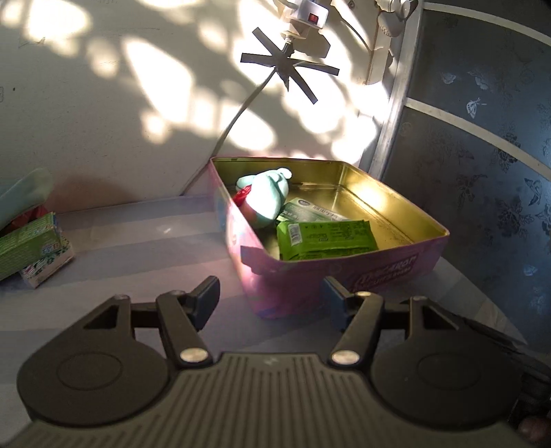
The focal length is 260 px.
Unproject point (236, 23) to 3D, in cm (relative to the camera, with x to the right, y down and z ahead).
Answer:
(-5.3, -32.3, 32.4)

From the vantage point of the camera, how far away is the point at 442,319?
0.227 ft

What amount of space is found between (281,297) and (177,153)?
0.305 metres

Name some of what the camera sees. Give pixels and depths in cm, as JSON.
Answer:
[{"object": "flat green packet", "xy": [323, 240], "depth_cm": 29.6}, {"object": "pink tin", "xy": [396, 272], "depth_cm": 28.4}, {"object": "dark patterned panel", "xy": [482, 155], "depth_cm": 37.7}, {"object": "teal plush toy", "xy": [265, 198], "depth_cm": 32.8}, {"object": "green-white box", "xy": [310, 212], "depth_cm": 38.5}]

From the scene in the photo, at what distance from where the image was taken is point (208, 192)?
45.2cm

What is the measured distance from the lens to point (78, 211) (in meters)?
0.340

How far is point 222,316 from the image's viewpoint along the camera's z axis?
232 millimetres

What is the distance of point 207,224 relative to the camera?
1.216 ft

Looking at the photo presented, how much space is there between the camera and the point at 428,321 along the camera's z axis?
0.076 metres

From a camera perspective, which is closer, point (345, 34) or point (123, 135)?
point (123, 135)

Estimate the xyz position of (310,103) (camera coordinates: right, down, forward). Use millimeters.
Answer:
(85, -245, 489)

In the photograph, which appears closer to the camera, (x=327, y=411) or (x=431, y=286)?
(x=327, y=411)

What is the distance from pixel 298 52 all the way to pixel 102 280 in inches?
19.11

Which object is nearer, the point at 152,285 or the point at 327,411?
the point at 327,411

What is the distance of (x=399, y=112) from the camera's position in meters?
0.520

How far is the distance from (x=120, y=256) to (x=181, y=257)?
0.079m

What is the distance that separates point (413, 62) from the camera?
45.1 cm

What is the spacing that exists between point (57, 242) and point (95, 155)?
0.170 m
